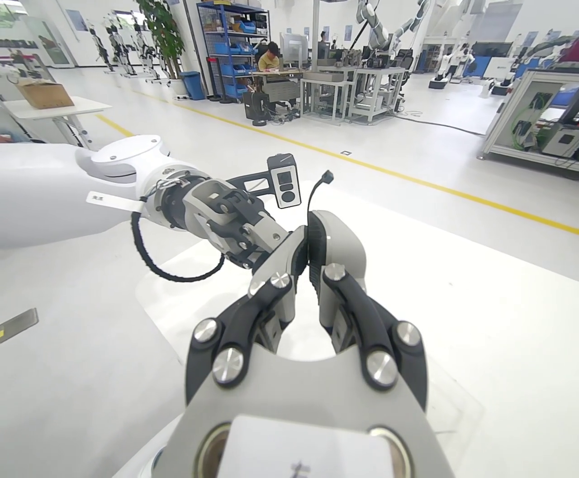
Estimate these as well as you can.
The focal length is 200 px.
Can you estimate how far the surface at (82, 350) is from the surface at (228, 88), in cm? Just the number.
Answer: 507.8
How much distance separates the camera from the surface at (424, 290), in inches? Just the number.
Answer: 16.4
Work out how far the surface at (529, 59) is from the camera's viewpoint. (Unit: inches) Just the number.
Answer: 123.3
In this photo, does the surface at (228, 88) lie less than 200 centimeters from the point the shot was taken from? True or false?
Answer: false
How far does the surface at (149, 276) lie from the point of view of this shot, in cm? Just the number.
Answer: 42.5
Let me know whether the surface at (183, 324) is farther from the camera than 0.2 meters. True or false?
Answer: true
